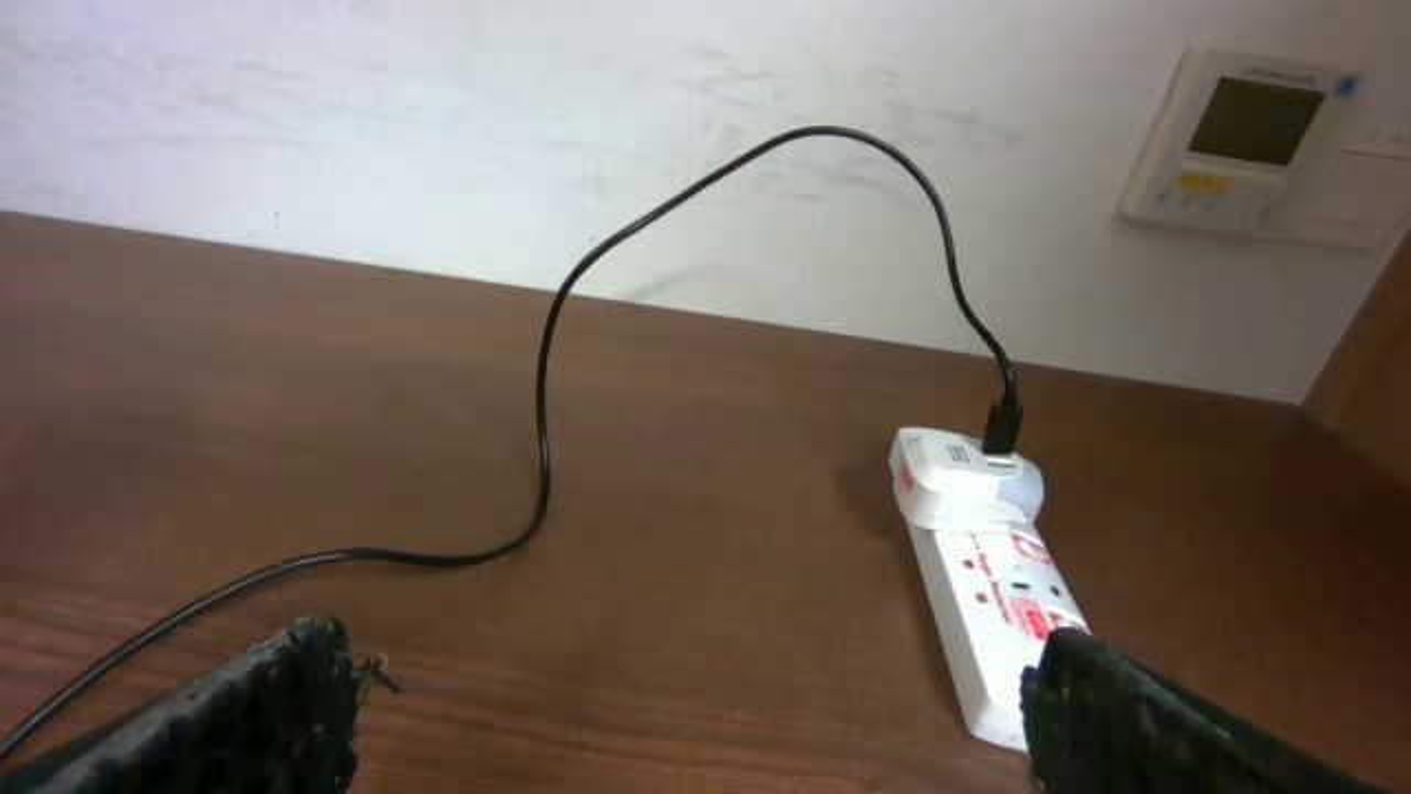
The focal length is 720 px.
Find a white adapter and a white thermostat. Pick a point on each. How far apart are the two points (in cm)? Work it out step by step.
White adapter: pixel (966, 495), depth: about 35.7 cm
White thermostat: pixel (1257, 113), depth: about 51.7 cm
Offset across the image: about 37.5 cm
Depth offset = 51.7 - 35.7 = 16.0 cm
Distance = sqrt(offset across the image^2 + depth offset^2) = sqrt(37.5^2 + 16.0^2) = 40.8 cm
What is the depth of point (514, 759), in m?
0.254
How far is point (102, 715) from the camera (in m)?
0.245
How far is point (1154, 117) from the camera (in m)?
0.533
